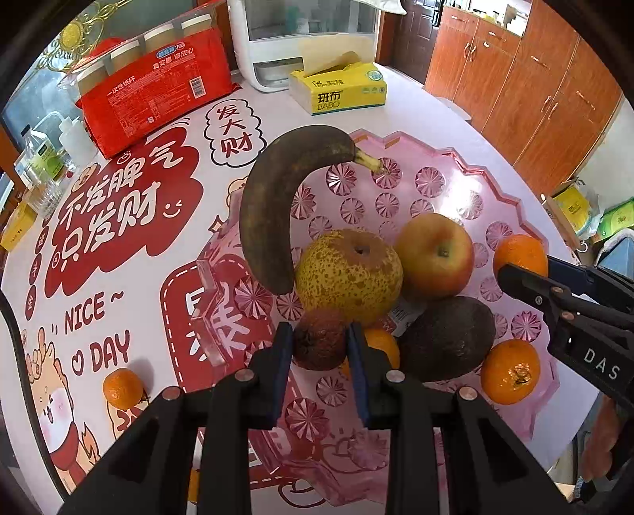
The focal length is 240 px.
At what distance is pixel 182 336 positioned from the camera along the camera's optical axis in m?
0.184

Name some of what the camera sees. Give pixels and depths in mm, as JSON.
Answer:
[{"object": "printed tablecloth", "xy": [119, 222], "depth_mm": 238}, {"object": "speckled pear", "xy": [349, 273], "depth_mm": 135}, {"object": "avocado", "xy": [448, 337], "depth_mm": 134}, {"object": "apple", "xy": [436, 254], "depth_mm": 156}, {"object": "blackened banana", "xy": [270, 206], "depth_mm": 139}]

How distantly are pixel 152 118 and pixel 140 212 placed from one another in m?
0.214

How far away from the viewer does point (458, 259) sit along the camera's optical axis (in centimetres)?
15.2

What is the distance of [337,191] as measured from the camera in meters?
0.200

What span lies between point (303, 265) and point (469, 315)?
0.113 meters

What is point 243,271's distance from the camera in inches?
5.85

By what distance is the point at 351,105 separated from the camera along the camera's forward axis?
1.041 ft

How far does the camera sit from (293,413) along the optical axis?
0.120 meters

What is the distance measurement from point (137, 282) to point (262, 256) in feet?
0.545

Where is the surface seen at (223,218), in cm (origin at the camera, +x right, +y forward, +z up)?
(-9.4, 23.5, 5.1)

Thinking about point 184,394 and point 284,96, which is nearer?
point 184,394

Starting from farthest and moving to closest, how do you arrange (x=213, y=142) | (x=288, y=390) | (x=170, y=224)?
(x=213, y=142) → (x=170, y=224) → (x=288, y=390)

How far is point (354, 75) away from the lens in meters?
0.283

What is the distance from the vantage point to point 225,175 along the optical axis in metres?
0.262

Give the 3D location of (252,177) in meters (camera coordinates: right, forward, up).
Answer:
(-0.039, 0.139, 0.056)

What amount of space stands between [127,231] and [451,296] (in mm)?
343

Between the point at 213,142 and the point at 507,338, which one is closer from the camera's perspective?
the point at 507,338
